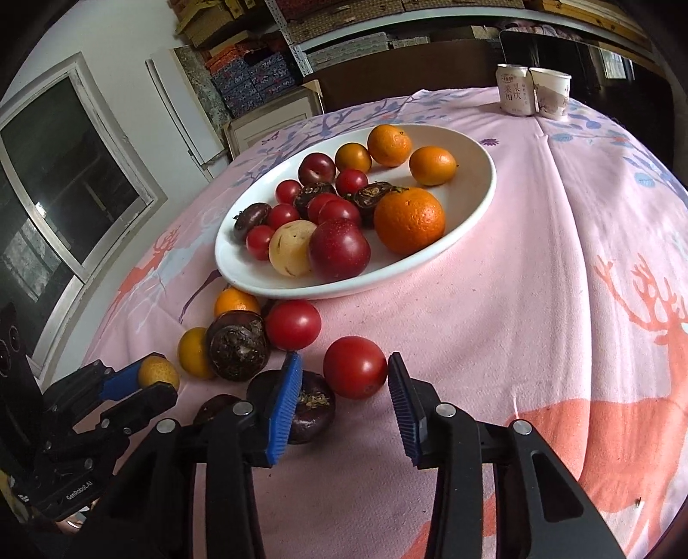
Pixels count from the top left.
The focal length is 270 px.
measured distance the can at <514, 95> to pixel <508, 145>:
6.4in
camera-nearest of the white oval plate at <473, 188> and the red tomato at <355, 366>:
the red tomato
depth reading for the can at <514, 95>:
10.5in
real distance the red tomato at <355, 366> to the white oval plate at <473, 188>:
6.0in
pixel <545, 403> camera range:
3.5in
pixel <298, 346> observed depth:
5.9in
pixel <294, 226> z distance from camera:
7.0in
